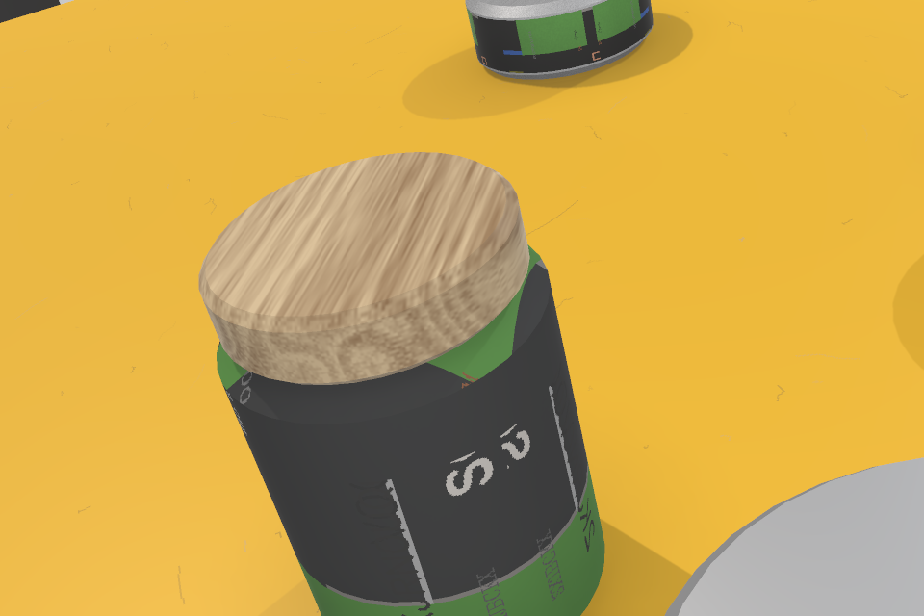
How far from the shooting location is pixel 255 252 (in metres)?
0.210

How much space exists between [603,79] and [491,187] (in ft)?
0.963

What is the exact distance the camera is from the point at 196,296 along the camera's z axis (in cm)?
40.6

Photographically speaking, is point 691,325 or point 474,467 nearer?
point 474,467

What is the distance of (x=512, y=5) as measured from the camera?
1.604ft

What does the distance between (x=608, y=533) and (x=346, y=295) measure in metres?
0.109

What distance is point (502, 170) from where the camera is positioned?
0.436 metres

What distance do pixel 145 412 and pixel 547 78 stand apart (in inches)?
9.72

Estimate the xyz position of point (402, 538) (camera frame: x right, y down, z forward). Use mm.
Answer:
(-11, 43, 208)

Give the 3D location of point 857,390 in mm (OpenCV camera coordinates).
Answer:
(103, 21, 287)

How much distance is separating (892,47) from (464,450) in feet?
1.091

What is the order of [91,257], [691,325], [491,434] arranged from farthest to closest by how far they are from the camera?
1. [91,257]
2. [691,325]
3. [491,434]

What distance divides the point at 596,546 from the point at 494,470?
4.9cm

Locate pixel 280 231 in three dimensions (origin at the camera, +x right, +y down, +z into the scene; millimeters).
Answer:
(-35, -15, 215)

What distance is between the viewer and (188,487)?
1.033 ft

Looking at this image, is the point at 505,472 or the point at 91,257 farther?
the point at 91,257

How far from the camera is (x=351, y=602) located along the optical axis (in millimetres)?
225

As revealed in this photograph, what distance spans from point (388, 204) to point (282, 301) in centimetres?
3.3

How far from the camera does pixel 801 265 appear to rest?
339mm

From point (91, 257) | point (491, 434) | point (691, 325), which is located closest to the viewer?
point (491, 434)

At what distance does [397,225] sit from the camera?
0.676 feet

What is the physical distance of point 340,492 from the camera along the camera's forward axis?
8.02 inches

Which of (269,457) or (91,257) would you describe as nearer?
(269,457)
